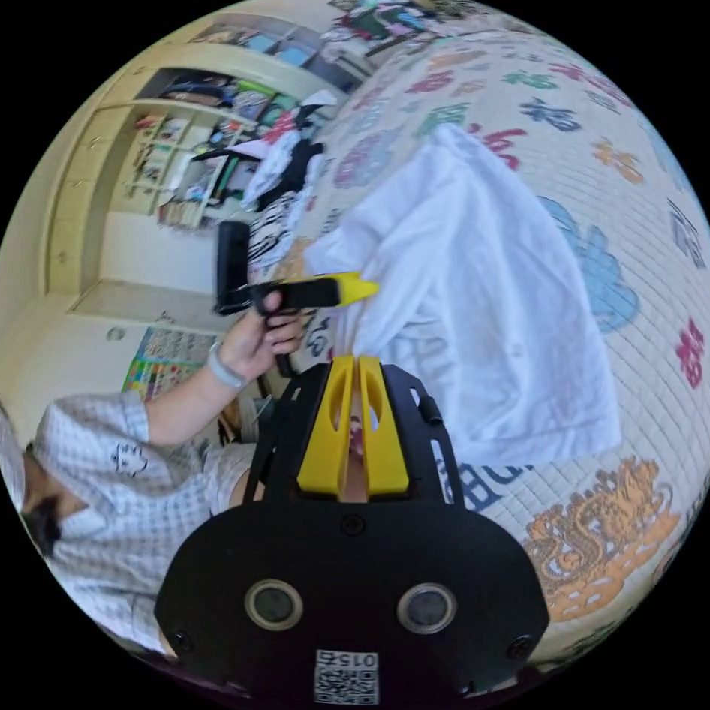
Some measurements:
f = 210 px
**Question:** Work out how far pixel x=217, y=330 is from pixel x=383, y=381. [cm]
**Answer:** Roughly 223 cm.

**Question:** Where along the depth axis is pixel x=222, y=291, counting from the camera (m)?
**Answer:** The camera is 0.20 m from pixel x=222, y=291.

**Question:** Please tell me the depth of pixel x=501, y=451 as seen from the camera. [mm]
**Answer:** Roughly 122 mm from the viewpoint.

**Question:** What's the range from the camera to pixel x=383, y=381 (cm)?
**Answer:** Roughly 10 cm.

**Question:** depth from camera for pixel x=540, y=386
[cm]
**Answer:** The camera is 11 cm from pixel x=540, y=386.

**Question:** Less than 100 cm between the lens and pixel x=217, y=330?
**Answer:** no

